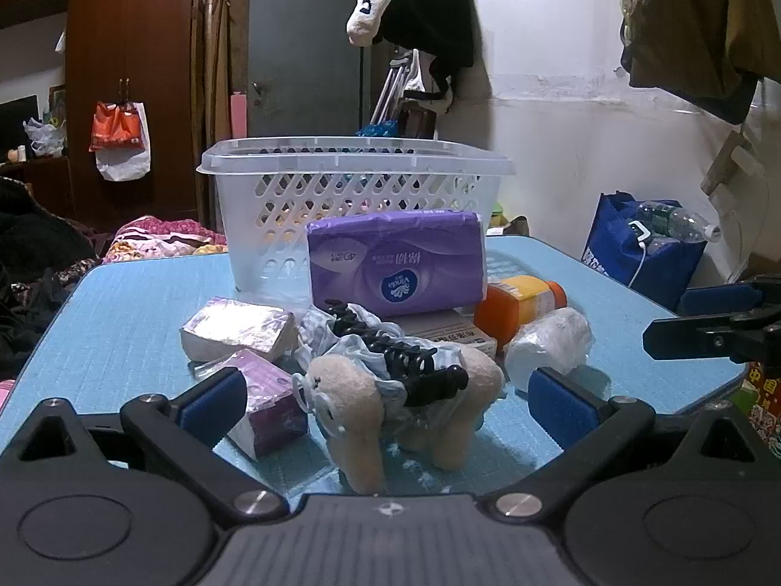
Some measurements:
Measured from the camera, the farther of the blue bag and the orange bottle is the blue bag.
Measured from the camera, the farther of the white wrapped roll and the plush toy is the white wrapped roll.
Measured from the camera, the farther of the purple tissue pack and the blue table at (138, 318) is the blue table.
Based on the photo, the length of the purple tissue pack is estimated at 119 millimeters.
A grasp on the purple tissue pack requires a jaw opening of about 69 millimeters.
From the look of it, the white perforated basket is 365 millimeters from the camera.
